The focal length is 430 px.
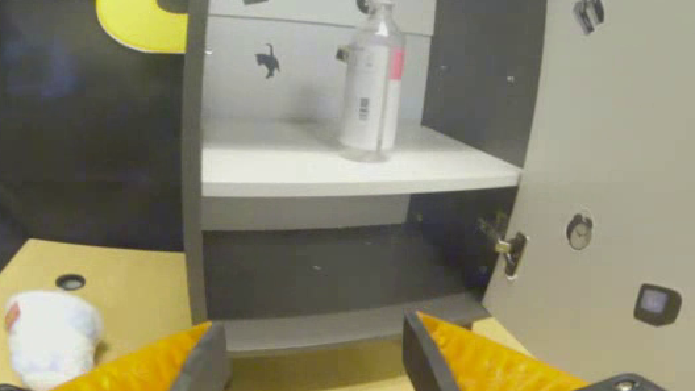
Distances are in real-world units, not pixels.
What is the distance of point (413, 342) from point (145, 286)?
0.67 metres

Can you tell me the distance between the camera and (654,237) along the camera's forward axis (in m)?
0.30

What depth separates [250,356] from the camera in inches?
15.78

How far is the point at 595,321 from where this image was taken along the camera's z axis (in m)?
0.35

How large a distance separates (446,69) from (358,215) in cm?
30.3

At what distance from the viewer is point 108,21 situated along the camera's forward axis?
1.982 ft

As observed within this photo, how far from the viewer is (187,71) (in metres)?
0.29

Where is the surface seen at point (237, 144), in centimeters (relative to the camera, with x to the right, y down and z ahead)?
(-12.9, -6.7, 48.1)

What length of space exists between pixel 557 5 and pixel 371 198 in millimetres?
437

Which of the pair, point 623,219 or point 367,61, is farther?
point 367,61

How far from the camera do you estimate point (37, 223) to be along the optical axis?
702 mm

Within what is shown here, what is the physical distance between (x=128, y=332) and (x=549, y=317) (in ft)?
1.87

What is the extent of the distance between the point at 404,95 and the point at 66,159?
64.9 centimetres

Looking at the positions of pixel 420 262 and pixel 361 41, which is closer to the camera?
pixel 361 41

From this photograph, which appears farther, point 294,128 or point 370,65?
point 294,128

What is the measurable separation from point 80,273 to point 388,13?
2.373 ft

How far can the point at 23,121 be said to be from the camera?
0.61 meters

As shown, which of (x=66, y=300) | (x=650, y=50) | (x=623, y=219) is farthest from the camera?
(x=66, y=300)

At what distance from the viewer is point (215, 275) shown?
514mm

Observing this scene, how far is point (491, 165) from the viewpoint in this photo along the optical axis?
48.8 cm

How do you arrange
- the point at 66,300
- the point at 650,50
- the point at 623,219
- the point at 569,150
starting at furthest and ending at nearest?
the point at 66,300, the point at 569,150, the point at 623,219, the point at 650,50

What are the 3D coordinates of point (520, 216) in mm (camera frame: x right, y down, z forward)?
(202, 35, 466)

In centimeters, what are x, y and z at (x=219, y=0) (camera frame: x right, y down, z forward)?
(-18.8, -32.0, 53.3)
